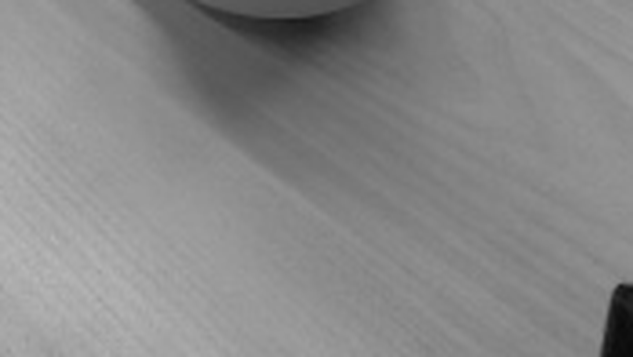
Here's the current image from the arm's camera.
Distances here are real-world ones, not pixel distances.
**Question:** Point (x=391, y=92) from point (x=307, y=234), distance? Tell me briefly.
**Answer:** Approximately 0.040 meters.

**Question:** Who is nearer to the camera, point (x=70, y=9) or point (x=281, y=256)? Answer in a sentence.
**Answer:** Pretty sure it's point (x=281, y=256).

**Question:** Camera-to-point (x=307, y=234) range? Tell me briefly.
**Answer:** 0.153 meters.

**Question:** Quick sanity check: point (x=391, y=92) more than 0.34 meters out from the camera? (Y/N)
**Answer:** N

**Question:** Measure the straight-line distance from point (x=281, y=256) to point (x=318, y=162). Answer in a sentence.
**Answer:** That's roughly 0.023 meters.

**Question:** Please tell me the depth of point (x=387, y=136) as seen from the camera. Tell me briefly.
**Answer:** Roughly 0.168 meters from the viewpoint.

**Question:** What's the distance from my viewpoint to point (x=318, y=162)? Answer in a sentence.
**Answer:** I'd estimate 0.163 meters.

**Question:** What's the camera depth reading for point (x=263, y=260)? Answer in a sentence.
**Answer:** The camera is 0.148 meters from point (x=263, y=260).

